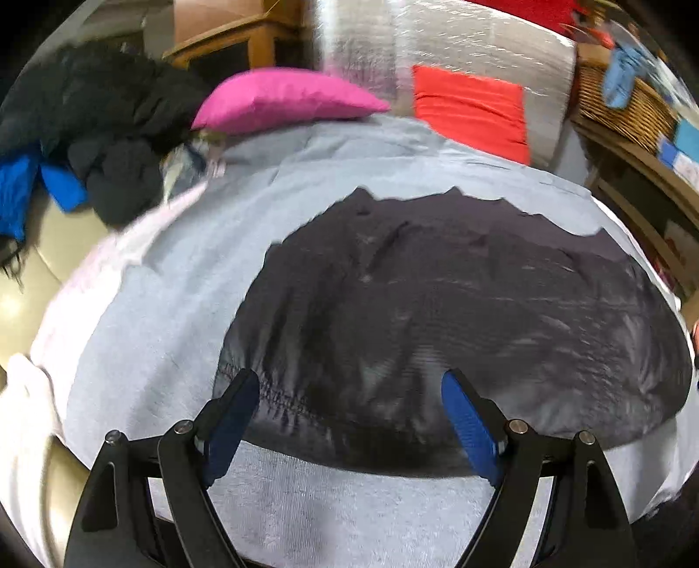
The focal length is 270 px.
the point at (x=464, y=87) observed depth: 52.8 cm
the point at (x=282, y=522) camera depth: 12.3 cm
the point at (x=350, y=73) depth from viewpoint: 65.7 cm
